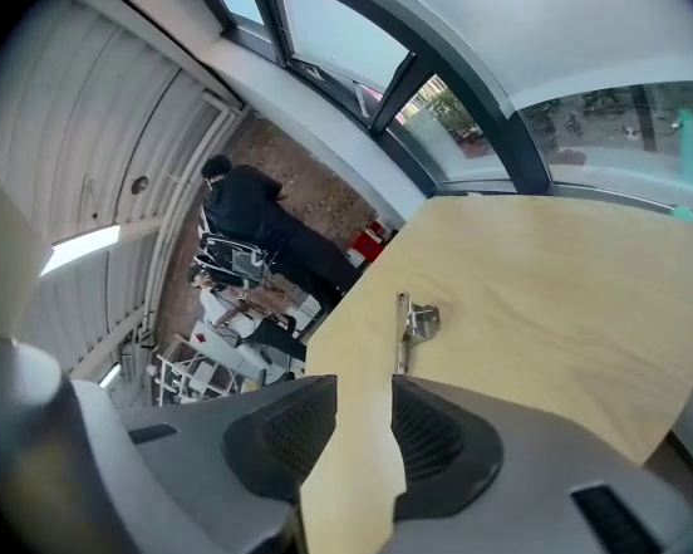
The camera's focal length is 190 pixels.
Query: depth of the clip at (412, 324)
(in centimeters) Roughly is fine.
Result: 26 centimeters from the camera.
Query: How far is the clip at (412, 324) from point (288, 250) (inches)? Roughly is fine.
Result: Close to 42 inches.
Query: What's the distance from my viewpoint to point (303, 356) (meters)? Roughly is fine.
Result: Estimated at 1.83 meters.
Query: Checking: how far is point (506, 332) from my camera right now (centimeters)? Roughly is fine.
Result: It's roughly 15 centimeters from the lens.
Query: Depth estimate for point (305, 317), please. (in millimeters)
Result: 2936 millimeters.
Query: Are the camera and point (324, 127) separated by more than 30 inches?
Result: Yes.
